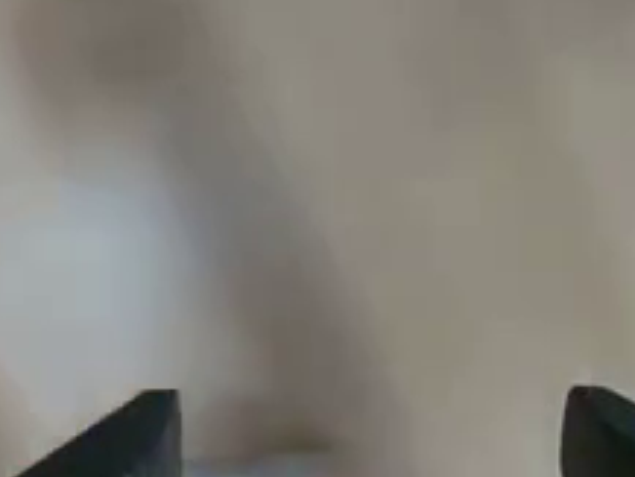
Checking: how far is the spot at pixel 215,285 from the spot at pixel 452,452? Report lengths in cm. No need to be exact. 9
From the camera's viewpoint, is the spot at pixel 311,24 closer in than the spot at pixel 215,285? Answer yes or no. yes
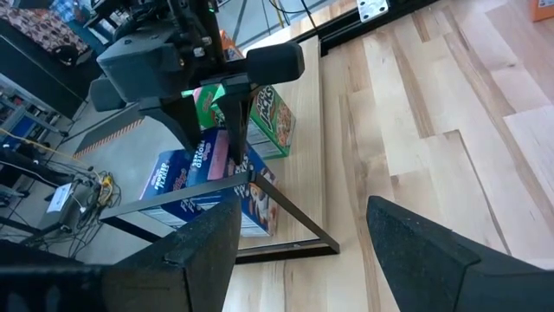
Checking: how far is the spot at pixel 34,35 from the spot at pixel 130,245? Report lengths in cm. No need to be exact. 418
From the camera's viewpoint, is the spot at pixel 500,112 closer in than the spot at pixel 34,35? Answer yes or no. yes
